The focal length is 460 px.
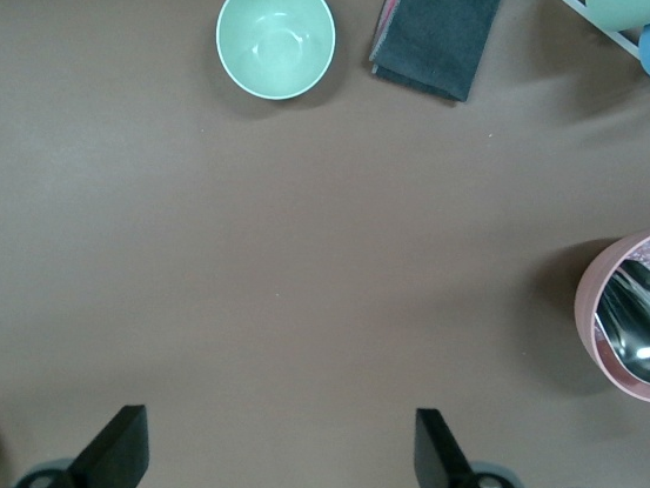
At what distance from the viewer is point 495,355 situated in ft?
1.90

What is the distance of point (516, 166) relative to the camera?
54.3 centimetres

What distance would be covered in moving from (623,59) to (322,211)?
1.266ft

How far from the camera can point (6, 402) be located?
0.57 metres

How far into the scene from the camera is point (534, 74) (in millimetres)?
528

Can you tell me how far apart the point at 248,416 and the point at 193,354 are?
109 millimetres

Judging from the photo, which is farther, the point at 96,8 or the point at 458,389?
the point at 458,389

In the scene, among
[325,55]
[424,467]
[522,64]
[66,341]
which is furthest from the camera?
[66,341]

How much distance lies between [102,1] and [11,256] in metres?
0.32

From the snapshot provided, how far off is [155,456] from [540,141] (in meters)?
0.63

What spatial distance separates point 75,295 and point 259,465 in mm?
321

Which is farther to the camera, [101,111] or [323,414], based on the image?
[323,414]

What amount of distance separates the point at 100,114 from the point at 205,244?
0.19m

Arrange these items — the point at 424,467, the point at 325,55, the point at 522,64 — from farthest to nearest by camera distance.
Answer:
the point at 522,64 → the point at 325,55 → the point at 424,467

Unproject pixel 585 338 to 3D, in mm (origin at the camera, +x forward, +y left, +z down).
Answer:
(501, -288, 104)

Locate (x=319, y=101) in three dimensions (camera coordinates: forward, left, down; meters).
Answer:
(0.525, 0.007, -0.163)

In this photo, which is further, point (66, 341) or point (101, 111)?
point (66, 341)

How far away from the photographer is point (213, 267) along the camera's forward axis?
0.55 meters

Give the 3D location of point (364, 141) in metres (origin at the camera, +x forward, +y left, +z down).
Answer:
(0.534, -0.046, -0.119)

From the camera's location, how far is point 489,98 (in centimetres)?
53.0

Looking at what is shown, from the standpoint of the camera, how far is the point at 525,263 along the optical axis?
561 millimetres

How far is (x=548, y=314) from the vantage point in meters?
0.57

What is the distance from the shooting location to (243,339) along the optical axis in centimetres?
56.6
